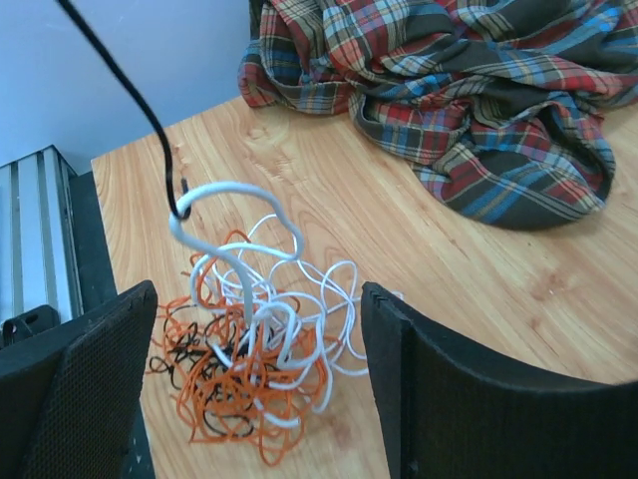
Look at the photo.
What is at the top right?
A crumpled plaid cloth
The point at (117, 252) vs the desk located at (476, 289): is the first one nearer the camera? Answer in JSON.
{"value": false}
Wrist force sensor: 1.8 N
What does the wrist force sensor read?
1.8 N
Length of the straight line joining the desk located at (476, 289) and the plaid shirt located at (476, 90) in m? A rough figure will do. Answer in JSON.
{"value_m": 0.15}
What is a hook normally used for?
Catching, hanging or pulling things
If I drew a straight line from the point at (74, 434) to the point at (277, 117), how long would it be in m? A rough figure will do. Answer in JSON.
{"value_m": 0.38}
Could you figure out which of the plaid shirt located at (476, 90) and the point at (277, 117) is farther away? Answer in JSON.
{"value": "point at (277, 117)"}
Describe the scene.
A wooden surface holds a tangle of white, orange and black cords, with a crumpled plaid cloth behind it. A thin black hooked wire reaches in from above and holds up a loop of white cord. Two dark gripper fingers show at the bottom of the view.
